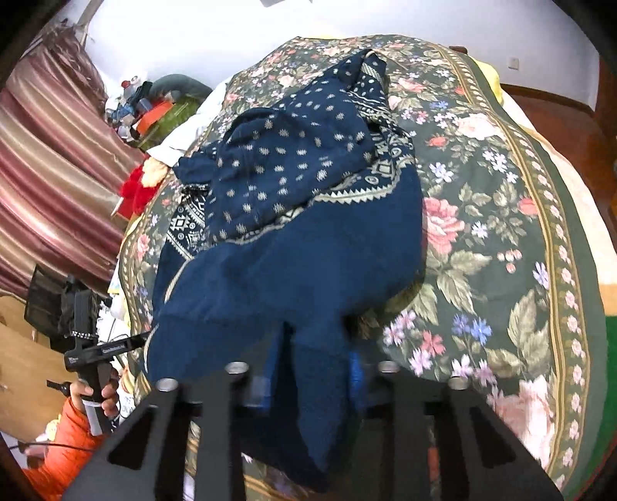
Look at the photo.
* **measured depth of the blue garment at (292, 247):** 150 mm.
* **flowered bedspread (x, y):** (501, 231)
* **the point at (391, 305) z distance from camera:** 144 mm.
